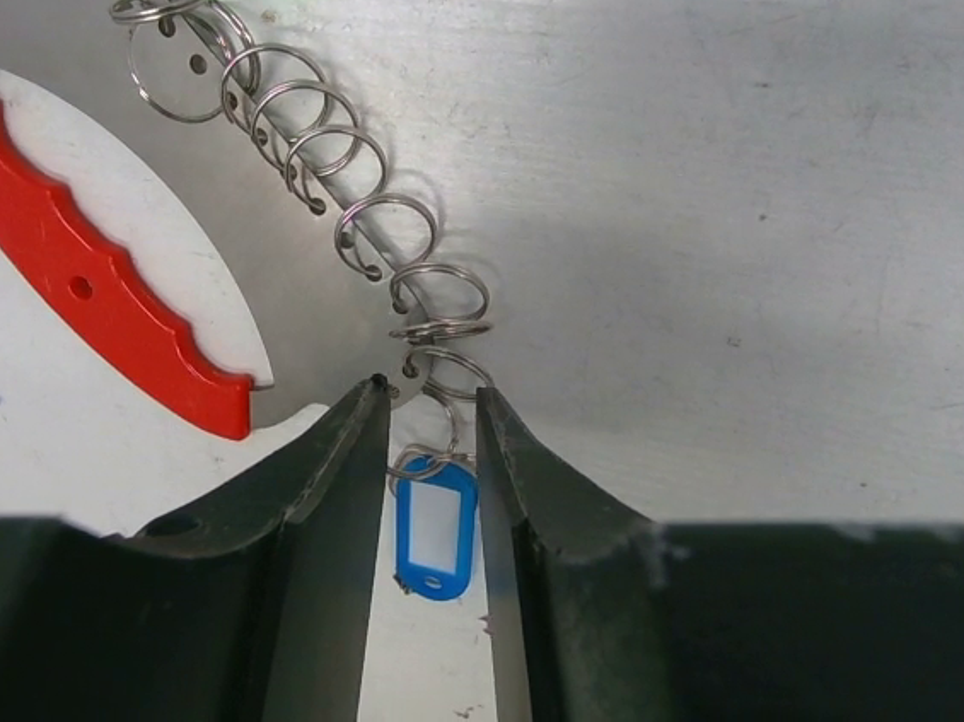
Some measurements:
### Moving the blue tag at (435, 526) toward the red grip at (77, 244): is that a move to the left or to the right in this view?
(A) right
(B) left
B

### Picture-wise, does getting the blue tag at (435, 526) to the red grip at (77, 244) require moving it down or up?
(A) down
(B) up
B

